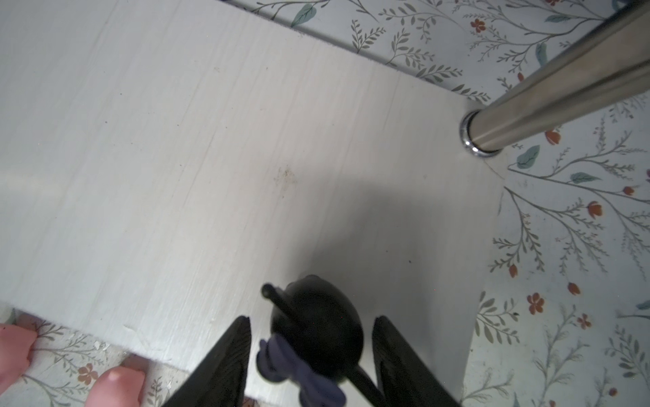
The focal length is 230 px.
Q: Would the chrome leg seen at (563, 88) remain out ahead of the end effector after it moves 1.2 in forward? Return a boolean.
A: True
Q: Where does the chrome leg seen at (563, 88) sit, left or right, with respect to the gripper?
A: Right.
